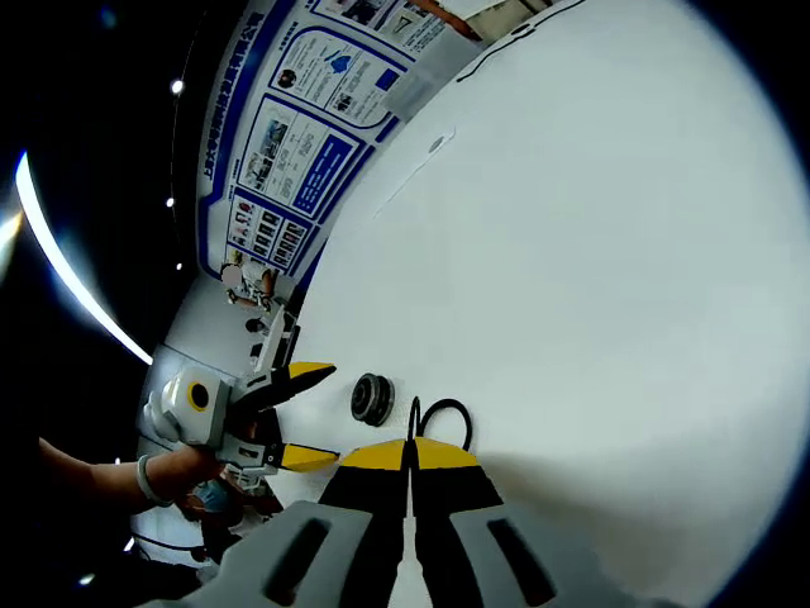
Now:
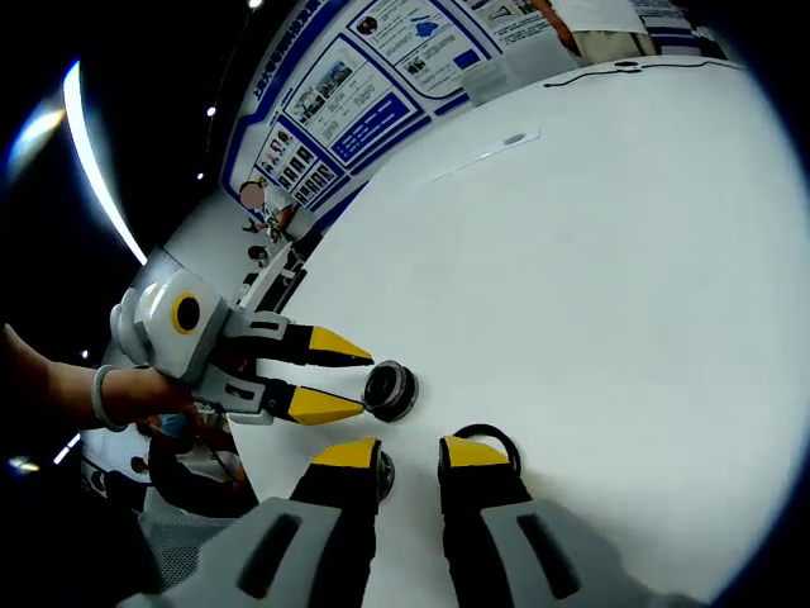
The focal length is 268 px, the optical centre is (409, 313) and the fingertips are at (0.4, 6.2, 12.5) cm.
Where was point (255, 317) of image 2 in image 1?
[249, 379]
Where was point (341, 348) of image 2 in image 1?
[310, 368]
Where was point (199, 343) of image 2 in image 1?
[214, 415]
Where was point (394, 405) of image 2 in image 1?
[376, 409]
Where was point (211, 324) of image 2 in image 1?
[220, 399]
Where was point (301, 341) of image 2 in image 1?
[285, 376]
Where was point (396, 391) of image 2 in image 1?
[373, 397]
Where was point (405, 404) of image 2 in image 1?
[385, 406]
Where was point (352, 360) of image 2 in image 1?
[321, 373]
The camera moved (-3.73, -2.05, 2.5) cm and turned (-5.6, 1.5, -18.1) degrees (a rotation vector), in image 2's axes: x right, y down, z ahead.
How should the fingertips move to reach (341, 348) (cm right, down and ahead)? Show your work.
Same point in image 1: (310, 368)
Lens distortion: too large to triangulate
Depth by eye: about 18.0 cm
Right of the camera: about -4.7 cm
Down from the camera: about 2.5 cm
From the fingertips = (right, down, depth) - fingertips = (-4.7, 2.5, 18.0) - (0.4, 6.2, 12.5) = (-5.1, -3.7, 5.5) cm
Would the fingertips close on that exact spot? no
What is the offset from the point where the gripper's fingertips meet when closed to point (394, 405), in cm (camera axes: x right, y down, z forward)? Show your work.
Same point in image 1: (376, 409)
Lens distortion: small
With the camera's turn undone = (376, 409) rotated by (5.6, -1.5, 18.1) degrees = (346, 366)
Shift in x = 346 - 394 = -48 px
Pixels from centre = 346 - 409 = -63 px
Depth = (focal length * move right - pixels from centre * move ahead) / shift = (268 * (-3.73) - (-63) * 2.5) / (-48) = (-999.64 - (-157.5)) / (-48) = -842.14 / (-48) = 17.5 cm
Right of the camera: about -1.1 cm
Down from the camera: about 6.3 cm
From the fingertips = (right, down, depth) - fingertips = (-1.1, 6.3, 17.5) - (0.4, 6.2, 12.5) = (-1.5, 0.1, 5.0) cm
Would the fingertips close on that exact spot? no
